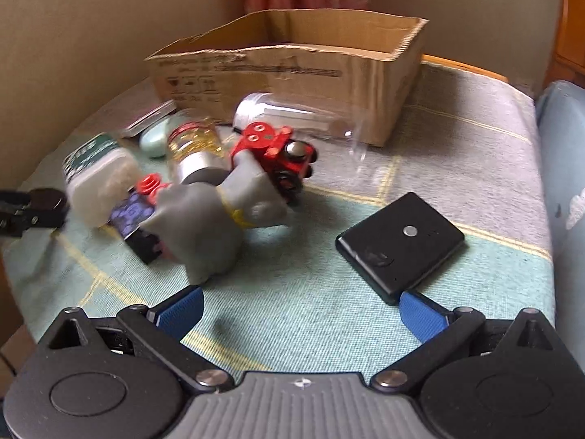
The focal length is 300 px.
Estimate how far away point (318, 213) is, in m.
0.198
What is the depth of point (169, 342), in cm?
7.0
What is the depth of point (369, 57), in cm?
18.0
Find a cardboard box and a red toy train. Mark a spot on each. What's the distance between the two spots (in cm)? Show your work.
Cardboard box: pixel (359, 59), depth ≈ 18.3 cm
Red toy train: pixel (286, 159), depth ≈ 16.7 cm
Gap in the image plane ≈ 8.8 cm
Depth gap = 18.3 - 16.7 = 1.6 cm
Straight-line distance = sqrt(gap in the image plane^2 + depth gap^2) = sqrt(8.8^2 + 1.6^2) = 8.9 cm
